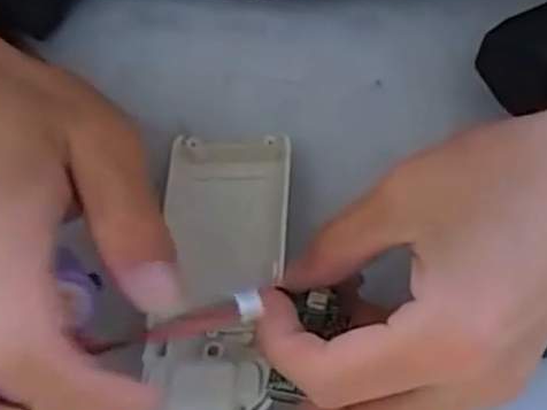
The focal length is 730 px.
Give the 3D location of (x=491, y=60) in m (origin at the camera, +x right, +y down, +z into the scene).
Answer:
(0.078, -0.052, 0.254)

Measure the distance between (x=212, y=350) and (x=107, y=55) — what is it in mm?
134

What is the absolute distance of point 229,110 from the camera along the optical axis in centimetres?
29.4

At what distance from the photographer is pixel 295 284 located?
237 millimetres

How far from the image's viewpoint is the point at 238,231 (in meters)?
0.267

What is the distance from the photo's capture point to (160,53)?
0.305 metres

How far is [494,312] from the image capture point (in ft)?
0.588

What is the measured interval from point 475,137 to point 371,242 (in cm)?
4.3

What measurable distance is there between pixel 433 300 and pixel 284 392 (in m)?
0.060

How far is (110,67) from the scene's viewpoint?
1.019 feet

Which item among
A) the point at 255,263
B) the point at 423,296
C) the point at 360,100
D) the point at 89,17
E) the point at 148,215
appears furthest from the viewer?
the point at 89,17

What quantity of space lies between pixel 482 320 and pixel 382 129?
0.121m

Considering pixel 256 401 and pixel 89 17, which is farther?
pixel 89 17

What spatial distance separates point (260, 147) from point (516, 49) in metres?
0.100

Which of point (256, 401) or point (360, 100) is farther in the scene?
point (360, 100)

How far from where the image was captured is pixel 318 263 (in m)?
0.227

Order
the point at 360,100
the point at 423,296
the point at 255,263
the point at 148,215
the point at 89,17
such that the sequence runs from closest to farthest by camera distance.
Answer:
the point at 423,296 → the point at 148,215 → the point at 255,263 → the point at 360,100 → the point at 89,17

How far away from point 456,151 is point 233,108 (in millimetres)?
112

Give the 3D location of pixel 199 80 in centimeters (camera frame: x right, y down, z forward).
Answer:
(-2.7, -4.8, 29.8)

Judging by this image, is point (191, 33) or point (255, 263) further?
point (191, 33)

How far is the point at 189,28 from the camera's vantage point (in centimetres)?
30.3

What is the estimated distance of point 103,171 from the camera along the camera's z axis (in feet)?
0.710

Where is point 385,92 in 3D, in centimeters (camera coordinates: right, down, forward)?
(4.5, -4.4, 28.6)
